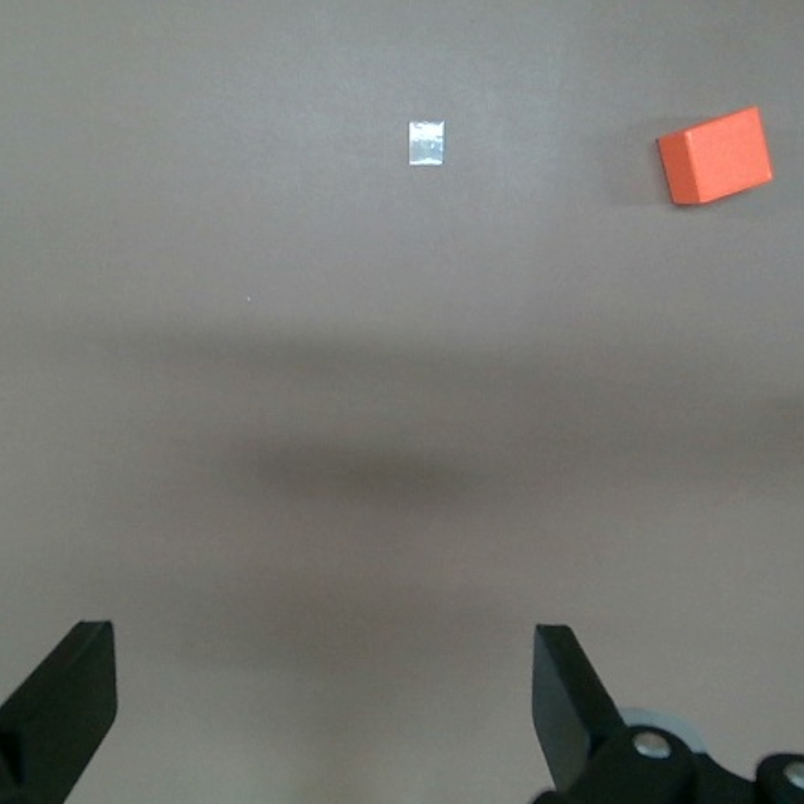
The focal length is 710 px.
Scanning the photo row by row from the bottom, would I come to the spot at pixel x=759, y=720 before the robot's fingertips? Yes.
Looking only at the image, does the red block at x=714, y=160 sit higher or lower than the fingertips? In the image, the red block at x=714, y=160 appears higher than the fingertips.
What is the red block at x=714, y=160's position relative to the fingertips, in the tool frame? It's 234mm right, 173mm up and 313mm forward.
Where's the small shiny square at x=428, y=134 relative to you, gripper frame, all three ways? 50mm right, 199mm up and 358mm forward to reach the small shiny square at x=428, y=134.
